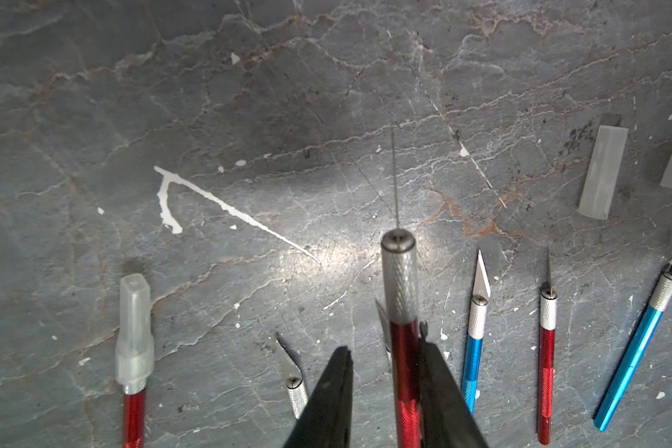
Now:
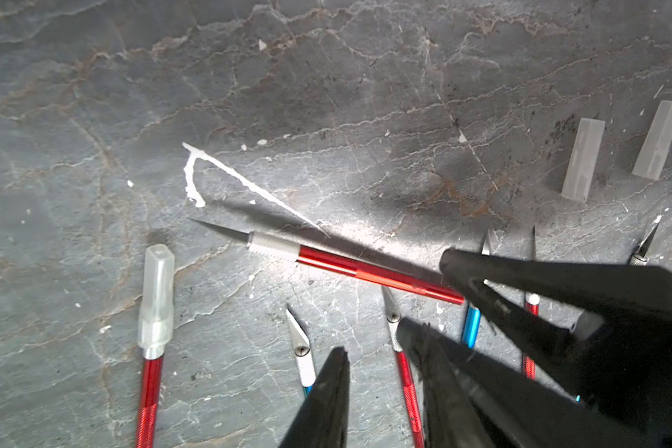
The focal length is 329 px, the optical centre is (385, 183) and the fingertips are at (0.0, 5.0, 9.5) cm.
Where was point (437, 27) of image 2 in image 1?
[431, 30]
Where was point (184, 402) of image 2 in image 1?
[171, 434]
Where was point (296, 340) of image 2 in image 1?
[287, 370]
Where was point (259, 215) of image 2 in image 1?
[241, 240]
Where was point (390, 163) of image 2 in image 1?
[383, 181]
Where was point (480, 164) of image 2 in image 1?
[485, 179]
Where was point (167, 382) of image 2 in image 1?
[152, 414]
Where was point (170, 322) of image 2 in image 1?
[150, 355]
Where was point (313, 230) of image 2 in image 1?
[300, 255]
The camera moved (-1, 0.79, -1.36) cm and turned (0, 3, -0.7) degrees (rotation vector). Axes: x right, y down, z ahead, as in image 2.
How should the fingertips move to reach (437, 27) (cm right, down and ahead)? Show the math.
Same point in image 1: (431, 30)
Lens distortion: small
With the camera's turn undone = (431, 30) rotated by (0, -3, 0.7) degrees = (415, 31)
Parallax in x = 415 - 437 = -22 px
Pixels from centre = 415 - 385 = 30 px
Depth = (focal length * move right - pixels from centre * move ahead) / parallax = (329 * (-1) - 30 * (-1.36)) / (-22) = (-329 - (-40.8)) / (-22) = -288.2 / (-22) = 13.1 cm
Right of the camera: about 2.1 cm
Down from the camera: about -5.8 cm
Offset = (right, down, depth) - fingertips = (2.1, -5.8, 13.1) - (0.0, 5.0, 9.5) = (2.1, -10.8, 3.6) cm
Between the fingers? no
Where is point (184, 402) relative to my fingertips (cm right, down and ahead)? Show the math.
Same point in image 1: (171, 434)
Lens distortion: small
With the camera's turn undone = (171, 434) rotated by (0, -3, 0.7) degrees = (142, 440)
Parallax in x = 142 - 184 = -42 px
Pixels from centre = 142 - 385 = -243 px
Depth = (focal length * move right - pixels from centre * move ahead) / parallax = (329 * (-1) - (-243) * (-1.36)) / (-42) = (-329 - 330.48) / (-42) = -659.48 / (-42) = 15.7 cm
Right of the camera: about -9.7 cm
Down from the camera: about 9.8 cm
Offset = (right, down, depth) - fingertips = (-9.7, 9.8, 15.7) - (0.0, 5.0, 9.5) = (-9.7, 4.8, 6.2) cm
Between the fingers? no
